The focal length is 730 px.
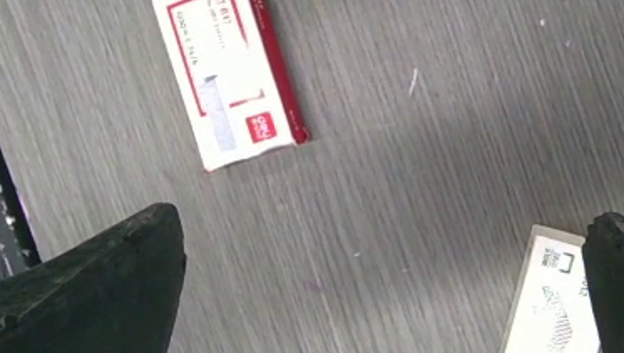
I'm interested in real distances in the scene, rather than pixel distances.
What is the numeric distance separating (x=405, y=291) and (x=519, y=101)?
85 mm

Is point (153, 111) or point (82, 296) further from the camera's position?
point (153, 111)

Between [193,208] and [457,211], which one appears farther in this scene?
[193,208]

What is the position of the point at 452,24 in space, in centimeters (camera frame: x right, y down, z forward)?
(5.1, -5.5, 25.7)

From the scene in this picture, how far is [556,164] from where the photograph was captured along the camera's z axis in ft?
0.834

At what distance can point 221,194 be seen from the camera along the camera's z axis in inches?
11.59

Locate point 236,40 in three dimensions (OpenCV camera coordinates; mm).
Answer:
(-26, -49, 265)

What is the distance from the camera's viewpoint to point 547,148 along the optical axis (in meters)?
0.254

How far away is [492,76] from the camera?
10.06 inches

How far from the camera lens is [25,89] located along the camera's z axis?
311 mm

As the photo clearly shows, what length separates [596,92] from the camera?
0.246 meters

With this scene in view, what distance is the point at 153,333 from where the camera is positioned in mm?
136

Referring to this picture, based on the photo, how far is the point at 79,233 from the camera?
1.035ft

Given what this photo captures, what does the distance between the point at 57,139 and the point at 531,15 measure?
197 mm

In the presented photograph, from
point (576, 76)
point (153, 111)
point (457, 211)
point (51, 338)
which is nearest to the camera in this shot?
point (51, 338)

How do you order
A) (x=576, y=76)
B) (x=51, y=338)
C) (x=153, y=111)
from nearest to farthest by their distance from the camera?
(x=51, y=338) < (x=576, y=76) < (x=153, y=111)

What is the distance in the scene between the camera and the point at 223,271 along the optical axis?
30.0cm

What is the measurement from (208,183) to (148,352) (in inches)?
6.47

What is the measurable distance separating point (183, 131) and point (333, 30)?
0.240 ft

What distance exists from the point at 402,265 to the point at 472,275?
0.089 ft

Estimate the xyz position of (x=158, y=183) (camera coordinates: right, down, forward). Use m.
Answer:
(-0.061, 0.002, 0.301)

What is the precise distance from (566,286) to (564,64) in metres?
0.078

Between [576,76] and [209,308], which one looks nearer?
[576,76]
